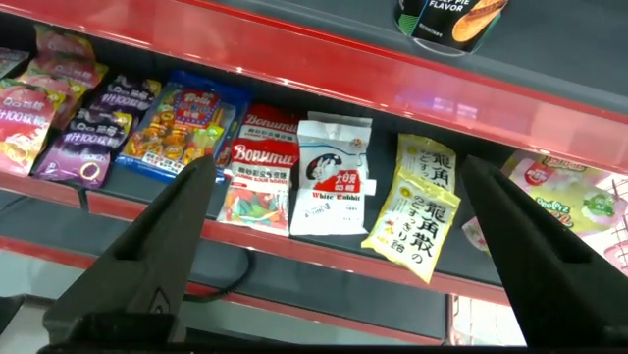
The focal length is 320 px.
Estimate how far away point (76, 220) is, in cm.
90.9
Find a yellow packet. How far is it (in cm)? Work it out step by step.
Position in the image: (413, 224)
Opposite edges: (381, 209), (443, 239)
Size in the image = sqrt((443 - 381)^2 + (239 - 209)^2) = 69 px
Real size ≈ 12.7 cm
Distance = focal length * real size / size in the image = 320 * 12.7 / 69 = 58.9 cm
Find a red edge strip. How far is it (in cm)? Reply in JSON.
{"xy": [69, 259], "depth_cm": 89.5}
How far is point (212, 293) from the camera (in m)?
0.876
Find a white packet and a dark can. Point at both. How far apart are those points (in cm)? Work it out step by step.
White packet: pixel (332, 143), depth ≈ 62.5 cm
Dark can: pixel (447, 23), depth ≈ 20.1 cm
Gap across the image ≈ 5.6 cm
Depth gap = 62.5 - 20.1 = 42.4 cm
Distance = sqrt(gap across the image^2 + depth gap^2) = sqrt(5.6^2 + 42.4^2) = 42.8 cm
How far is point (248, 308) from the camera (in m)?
0.905
